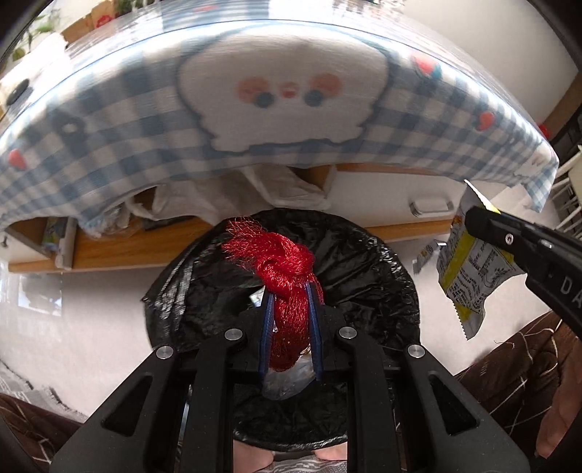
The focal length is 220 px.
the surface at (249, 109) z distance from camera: 4 in
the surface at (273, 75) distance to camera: 3 in
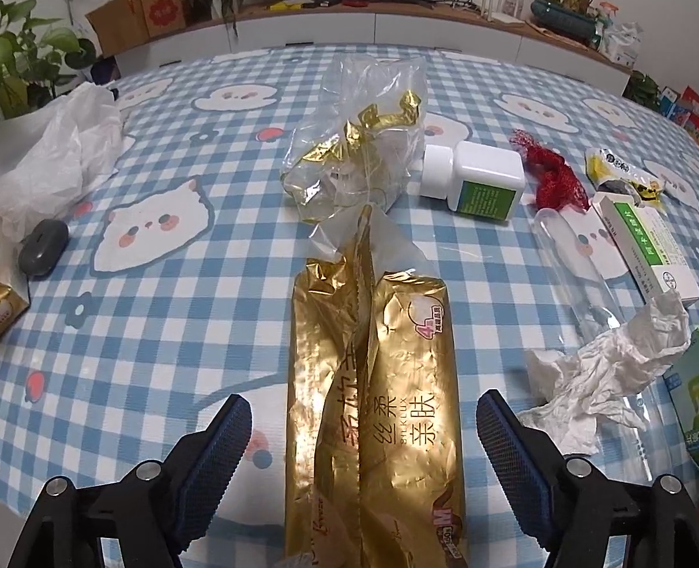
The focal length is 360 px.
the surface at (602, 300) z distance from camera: 8 in
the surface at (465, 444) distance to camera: 6 in
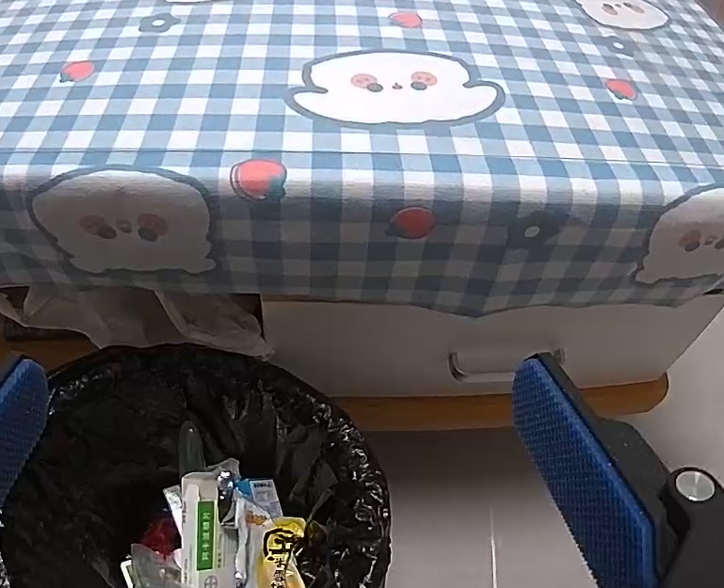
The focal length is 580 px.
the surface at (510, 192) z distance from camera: 11 in
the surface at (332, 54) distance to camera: 13 in
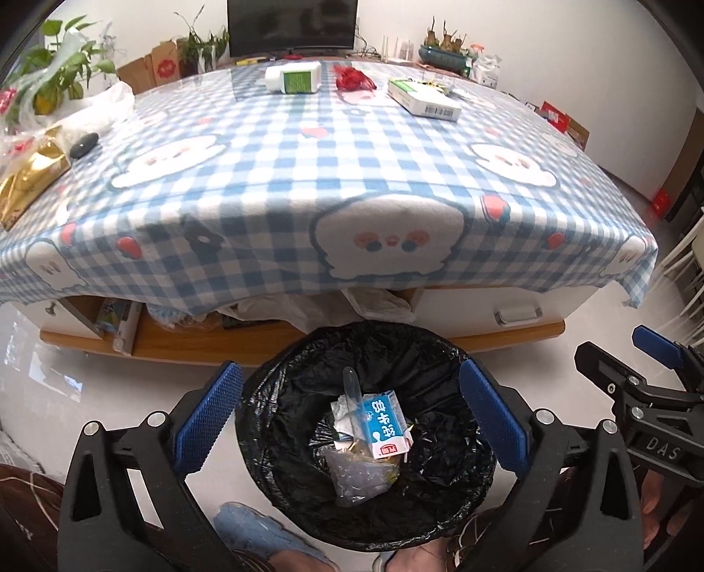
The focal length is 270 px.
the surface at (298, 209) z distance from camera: 6 in
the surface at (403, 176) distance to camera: 7 in
